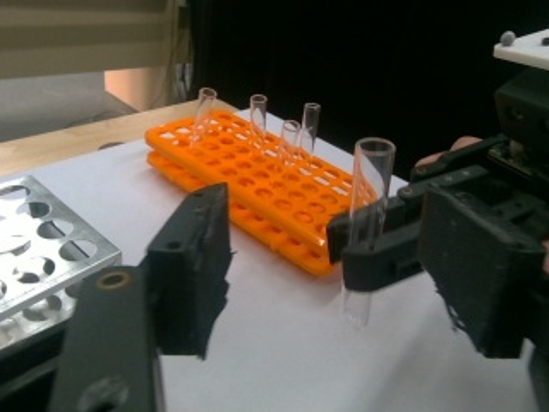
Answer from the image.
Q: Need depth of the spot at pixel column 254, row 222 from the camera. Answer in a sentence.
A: The spot at pixel column 254, row 222 appears at a camera distance of 352 mm.
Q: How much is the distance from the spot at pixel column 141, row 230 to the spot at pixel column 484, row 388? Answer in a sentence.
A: The spot at pixel column 141, row 230 and the spot at pixel column 484, row 388 sit about 309 mm from each other.
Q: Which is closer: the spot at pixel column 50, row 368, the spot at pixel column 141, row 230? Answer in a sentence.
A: In this photo, of the spot at pixel column 50, row 368 and the spot at pixel column 141, row 230, the one closer to the camera is the spot at pixel column 50, row 368.
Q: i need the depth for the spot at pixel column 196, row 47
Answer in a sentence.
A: The camera is separated from the spot at pixel column 196, row 47 by 1419 mm.
